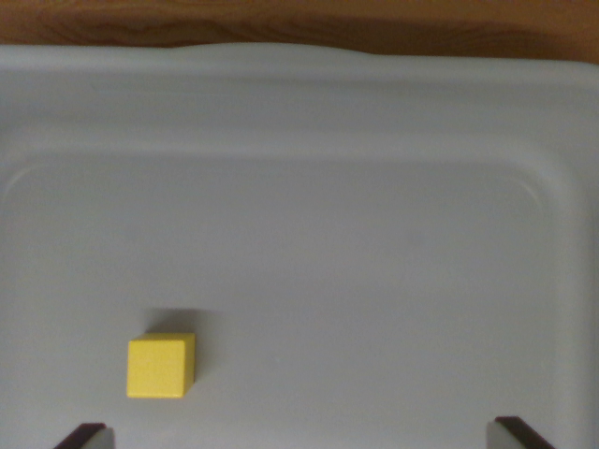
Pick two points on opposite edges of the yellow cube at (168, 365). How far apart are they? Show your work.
True size ≈ 5.3 cm
Edge pixels: (127, 365), (194, 365)
Size in the image = 194 - 127 = 67 px
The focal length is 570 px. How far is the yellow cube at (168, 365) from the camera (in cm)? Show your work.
Distance from the camera = focal length * true size / size in the image = 570 * 5.3 / 67 = 45.1 cm
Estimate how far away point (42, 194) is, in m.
0.490
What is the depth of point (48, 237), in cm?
48.9
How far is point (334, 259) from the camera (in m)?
0.494
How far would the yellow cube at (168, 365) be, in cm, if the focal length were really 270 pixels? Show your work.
Distance from the camera = focal length * true size / size in the image = 270 * 5.3 / 67 = 21.4 cm
